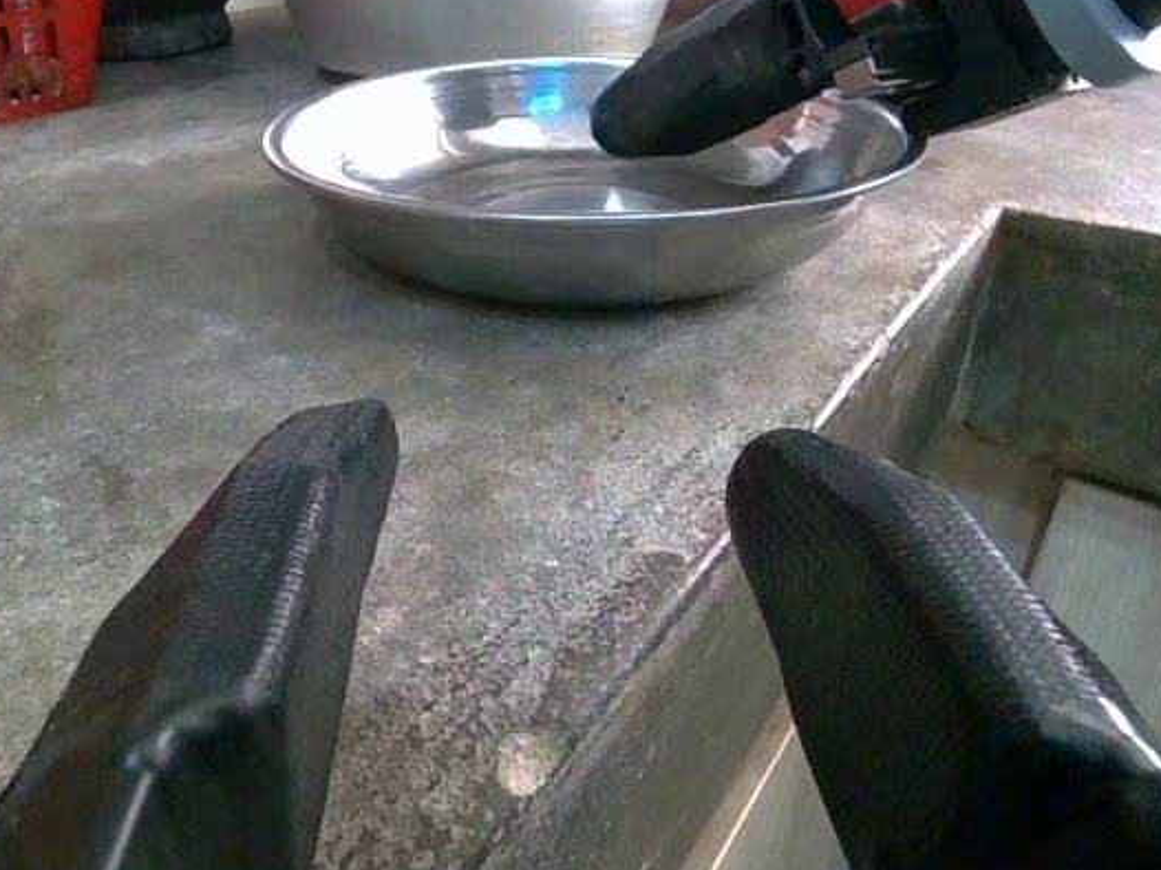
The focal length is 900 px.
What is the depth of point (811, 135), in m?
0.250
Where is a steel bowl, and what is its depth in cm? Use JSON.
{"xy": [464, 177], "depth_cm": 28.3}
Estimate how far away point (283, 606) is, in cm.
6.5
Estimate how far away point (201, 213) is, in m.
0.269
